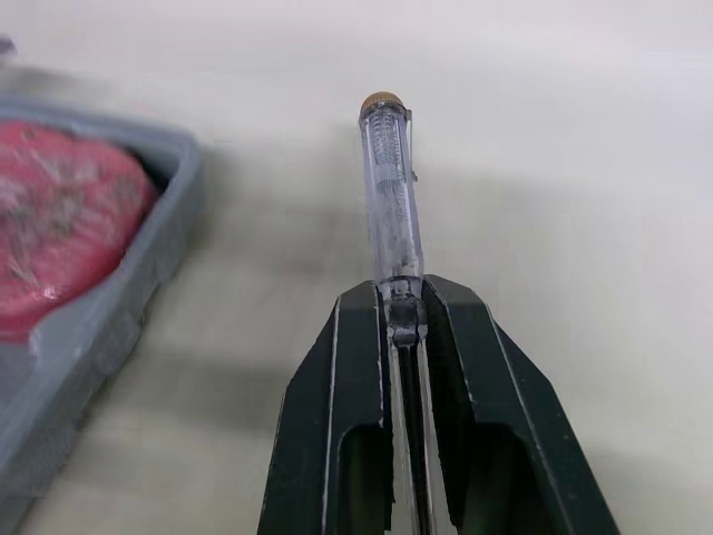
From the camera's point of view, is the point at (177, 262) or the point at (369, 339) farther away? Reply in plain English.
The point at (177, 262) is further.
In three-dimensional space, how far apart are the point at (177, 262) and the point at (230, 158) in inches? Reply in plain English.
The distance is about 1.5 in.
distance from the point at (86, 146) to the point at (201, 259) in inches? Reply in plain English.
The distance is about 1.8 in.
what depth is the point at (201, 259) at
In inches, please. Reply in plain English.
Roughly 4.5 in from the viewpoint.
